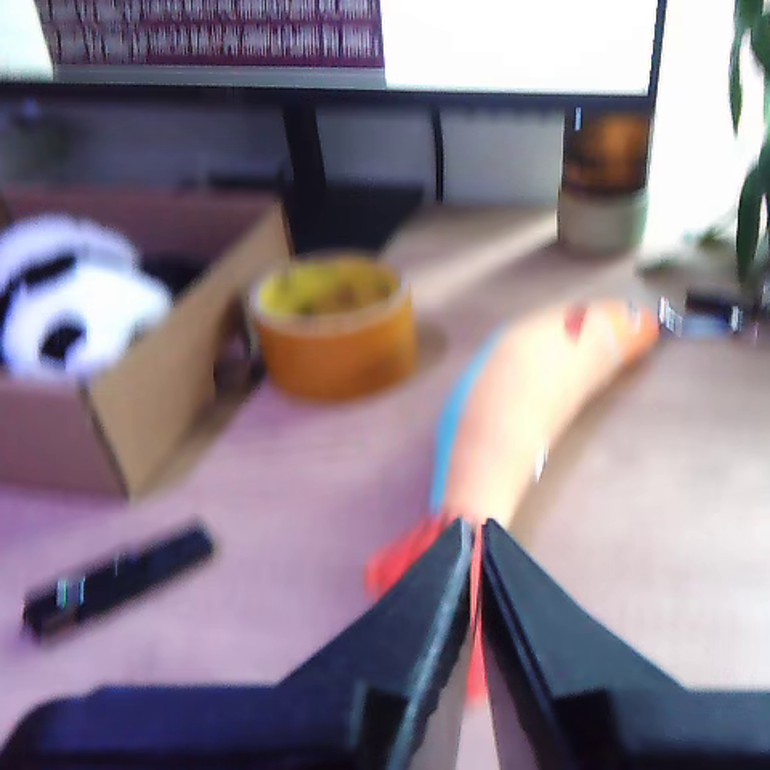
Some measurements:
<question>If a scanner moves across this frame right to left, which of the panda toy or the tape roll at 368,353 gets scanned earlier?</question>
<answer>the tape roll</answer>
<question>If a wiper moved rightward across the whole photo, which would it pass later, the tape roll or the panda toy?</question>
<answer>the tape roll</answer>
<question>To put the box at 105,433 dead centre, is aiming the camera a bit more to the left the correct fix?</question>
<answer>yes</answer>
<question>Taking min over x of the image's centre point and the box at 105,433, which would be picked, the centre or the object?</question>
<answer>the object</answer>
